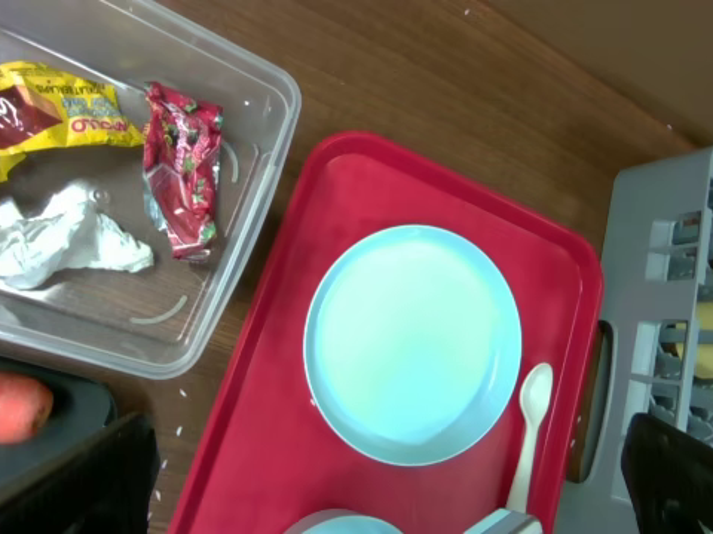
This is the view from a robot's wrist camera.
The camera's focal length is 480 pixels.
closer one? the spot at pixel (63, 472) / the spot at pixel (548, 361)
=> the spot at pixel (63, 472)
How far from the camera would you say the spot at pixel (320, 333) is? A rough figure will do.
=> roughly 37 cm
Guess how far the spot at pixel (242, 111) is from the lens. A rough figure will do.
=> roughly 33 cm
